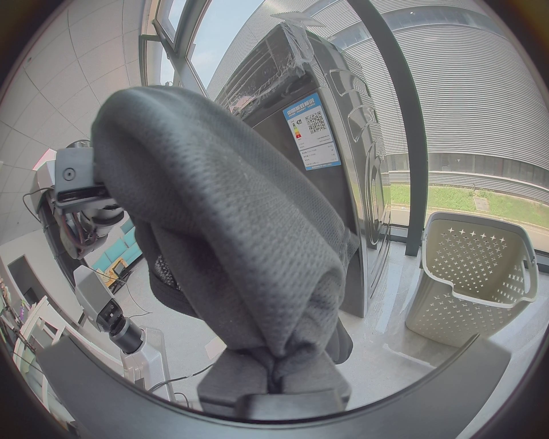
A string stretched from the spot at (333, 88) to the spot at (358, 309) would measure 64.5 cm.
The spot at (271, 111) is at a depth of 21.5 cm.
Along the camera's viewing axis, the spot at (321, 181) is 24.8 cm out.
Straight-line distance, the spot at (352, 97) to the spot at (389, 112): 33.2 cm.
The distance from the spot at (388, 117) to the spot at (321, 181) is 47.3 cm.
The spot at (389, 112) and the spot at (352, 97) differ in depth, and the closer of them is the spot at (352, 97).
Relative to the camera, the spot at (358, 309) sits at a depth of 45.4 cm.
Comparing the spot at (333, 88) with the spot at (388, 117), the nearer to the camera is the spot at (333, 88).
